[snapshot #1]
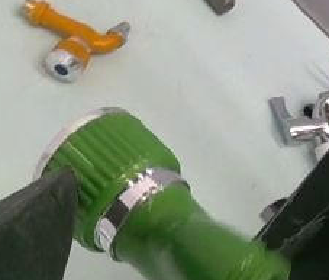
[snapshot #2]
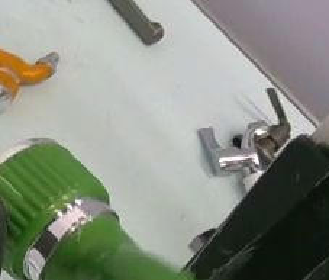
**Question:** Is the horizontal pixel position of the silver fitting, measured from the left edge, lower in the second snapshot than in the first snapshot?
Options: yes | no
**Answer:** yes

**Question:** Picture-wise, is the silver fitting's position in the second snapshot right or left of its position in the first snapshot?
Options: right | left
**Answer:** left

